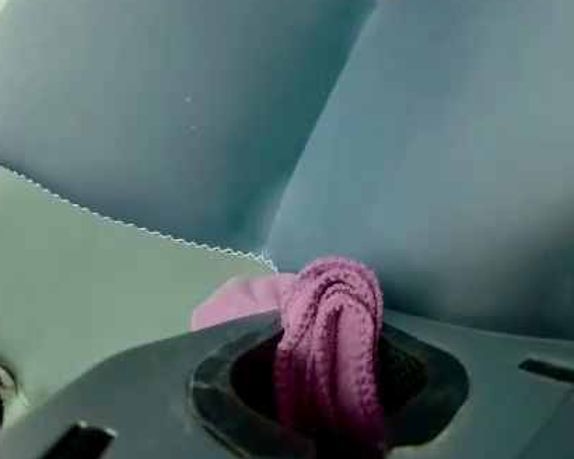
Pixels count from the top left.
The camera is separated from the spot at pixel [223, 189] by 188 mm.
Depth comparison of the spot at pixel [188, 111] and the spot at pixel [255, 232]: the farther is the spot at pixel [255, 232].
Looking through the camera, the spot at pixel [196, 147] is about 169 mm away.
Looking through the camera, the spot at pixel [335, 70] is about 172 mm away.
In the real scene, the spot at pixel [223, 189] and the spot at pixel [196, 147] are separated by 43 mm, point to point.
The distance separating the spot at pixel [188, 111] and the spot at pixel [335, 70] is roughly 146 mm.
